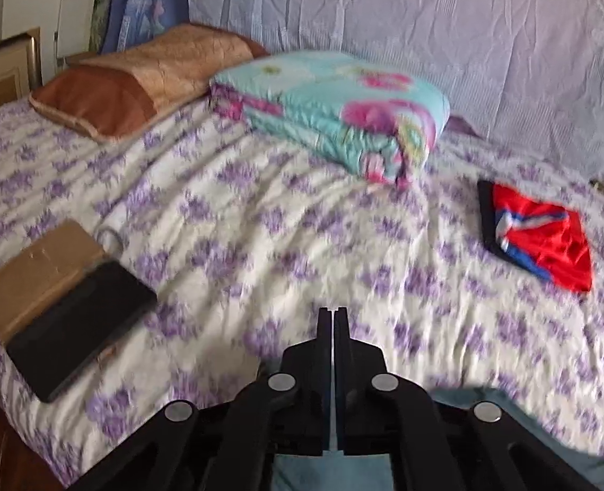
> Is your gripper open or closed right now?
It looks closed, or very nearly.
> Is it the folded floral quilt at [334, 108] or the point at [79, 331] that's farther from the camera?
The more distant is the folded floral quilt.
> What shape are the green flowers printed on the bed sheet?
The sheet's flowers are purple, not green.
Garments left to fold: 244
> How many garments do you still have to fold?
244 garments
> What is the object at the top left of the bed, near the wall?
It is a brown and tan pillow.
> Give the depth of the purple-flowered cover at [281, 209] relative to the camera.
It's about 0.439 meters away.
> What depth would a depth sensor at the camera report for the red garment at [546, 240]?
It's roughly 0.460 meters from the lens.
